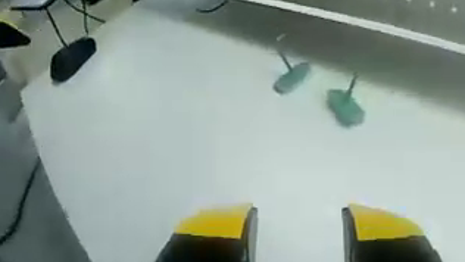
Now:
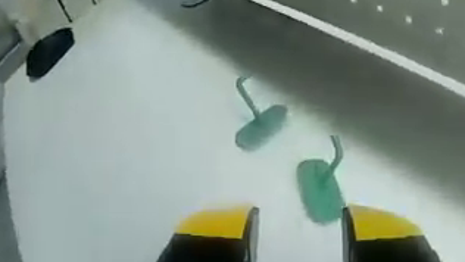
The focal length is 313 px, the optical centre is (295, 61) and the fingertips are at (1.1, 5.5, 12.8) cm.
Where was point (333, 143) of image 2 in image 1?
[351, 77]
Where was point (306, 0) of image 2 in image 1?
out of view
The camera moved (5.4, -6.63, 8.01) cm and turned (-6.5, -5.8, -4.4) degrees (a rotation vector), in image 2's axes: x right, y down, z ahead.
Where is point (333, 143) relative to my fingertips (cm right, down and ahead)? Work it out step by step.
Match in image 1: (351, 77)
Lens distortion: small
With the camera's turn undone = (351, 77) rotated by (6.5, 5.8, 4.4) degrees = (384, 47)
Disparity in y = 47 - 143 = -96 px
Pixels from centre = 47 - 61 = -14 px
Depth = (focal length · move down - pixels from centre · move ahead) / disparity = (313 · (-6.63) - (-14) · 8.01) / (-96) = (-2075.19 - (-112.14)) / (-96) = -1963.05 / (-96) = 20.4 cm
Right of the camera ≈ 2.6 cm
Down from the camera ≈ 5.5 cm
From the fingertips = (right, down, depth) - fingertips = (2.6, 5.5, 20.4) - (1.1, 5.5, 12.8) = (1.5, 0.0, 7.6) cm
Between the fingers? no
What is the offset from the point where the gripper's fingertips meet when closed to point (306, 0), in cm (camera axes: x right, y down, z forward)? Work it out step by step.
Match in image 1: out of view, so can't triangulate
Depth ≈ 29.4 cm
Right of the camera = (x - centre x) · depth / focal length = (306 - 295) · 29.4 / 313 = 1.0 cm
Down from the camera = (y - centre y) · depth / focal length = (0 - 61) · 29.4 / 313 = -5.7 cm
From the fingertips = (right, down, depth) - fingertips = (1.0, -5.7, 29.4) - (1.1, 5.5, 12.8) = (-0.1, -11.2, 16.6) cm
Between the fingers? no
